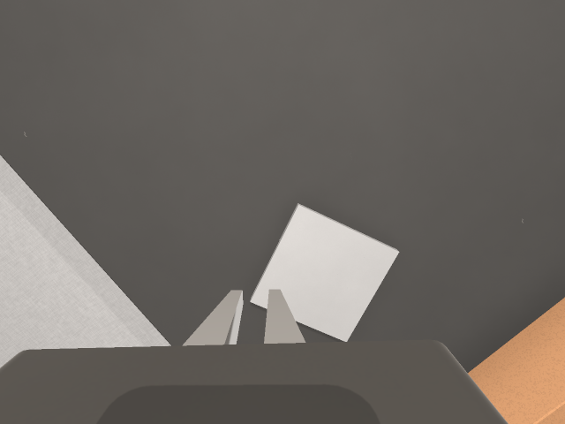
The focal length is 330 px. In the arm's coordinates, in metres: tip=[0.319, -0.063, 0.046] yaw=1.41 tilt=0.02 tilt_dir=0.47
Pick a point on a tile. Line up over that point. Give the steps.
Tile: at (325, 272)
Going straight down, the gripper lands at: (264, 218)
Offset right in the image: about 0.044 m
Offset up in the image: about -0.040 m
Image right, in the arm's axes = (cos(yaw), sin(yaw)) = (cos(1.41), sin(1.41)) = (0.160, 0.987)
Image up, in the arm's axes = (-sin(yaw), cos(yaw)) = (-0.987, 0.160)
Move = offset right * image right + offset up * image up = 0.044 * (0.160, 0.987) + (-0.040) * (-0.987, 0.160) = (0.047, 0.037) m
Goal = tip + move = (0.319, -0.063) + (0.047, 0.037) = (0.366, -0.026) m
Distance to move = sqrt(0.047^2 + 0.037^2) = 0.060 m
Lined up to begin with (within 0.02 m)? 0.060 >= 0.02, so no
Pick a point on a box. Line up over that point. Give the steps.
Box: at (529, 372)
Going straight down, the gripper lands at: (264, 218)
Offset right in the image: about 0.190 m
Offset up in the image: about -0.113 m
Image right, in the arm's axes = (cos(yaw), sin(yaw)) = (cos(1.41), sin(1.41)) = (0.160, 0.987)
Image up, in the arm's axes = (-sin(yaw), cos(yaw)) = (-0.987, 0.160)
Move = offset right * image right + offset up * image up = 0.190 * (0.160, 0.987) + (-0.113) * (-0.987, 0.160) = (0.142, 0.169) m
Goal = tip + move = (0.319, -0.063) + (0.142, 0.169) = (0.461, 0.106) m
Distance to move = sqrt(0.142^2 + 0.169^2) = 0.221 m
Lined up to begin with (within 0.02 m)? 0.221 >= 0.02, so no
